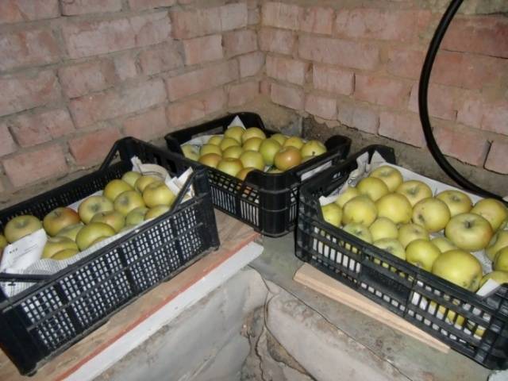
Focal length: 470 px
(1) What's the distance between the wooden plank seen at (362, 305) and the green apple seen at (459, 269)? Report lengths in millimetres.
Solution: roughly 175 mm
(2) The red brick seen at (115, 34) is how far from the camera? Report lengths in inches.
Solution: roughly 39.2 in
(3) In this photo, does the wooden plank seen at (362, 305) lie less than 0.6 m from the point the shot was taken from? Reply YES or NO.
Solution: NO
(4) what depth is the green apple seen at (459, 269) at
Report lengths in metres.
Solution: roughly 0.775 m
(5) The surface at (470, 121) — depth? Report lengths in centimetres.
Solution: roughly 95.7 cm
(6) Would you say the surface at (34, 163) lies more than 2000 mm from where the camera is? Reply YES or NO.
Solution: NO
